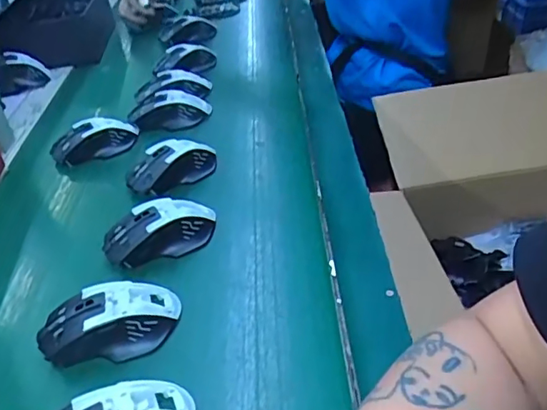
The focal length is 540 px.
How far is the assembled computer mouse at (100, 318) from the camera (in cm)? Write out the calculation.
Edges: (38, 331), (179, 319)
Real size ~ 11.9 cm
Size in pixels = sqrt((179 - 38)**2 + (331 - 319)**2) = 142 px
Distance from the camera = focal length * real size / size in pixels = 540 * 11.9 / 142 = 45.3 cm
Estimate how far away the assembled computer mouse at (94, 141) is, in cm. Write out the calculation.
Edges: (50, 149), (139, 130)
Real size ~ 12.2 cm
Size in pixels = sqrt((139 - 50)**2 + (149 - 130)**2) = 91 px
Distance from the camera = focal length * real size / size in pixels = 540 * 12.2 / 91 = 72.4 cm
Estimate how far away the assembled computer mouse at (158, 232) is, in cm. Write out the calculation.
Edges: (103, 243), (216, 216)
Real size ~ 11.8 cm
Size in pixels = sqrt((216 - 103)**2 + (243 - 216)**2) = 116 px
Distance from the camera = focal length * real size / size in pixels = 540 * 11.8 / 116 = 54.9 cm
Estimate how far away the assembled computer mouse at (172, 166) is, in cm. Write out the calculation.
Edges: (126, 180), (216, 151)
Real size ~ 11.4 cm
Size in pixels = sqrt((216 - 126)**2 + (180 - 151)**2) = 95 px
Distance from the camera = focal length * real size / size in pixels = 540 * 11.4 / 95 = 64.8 cm
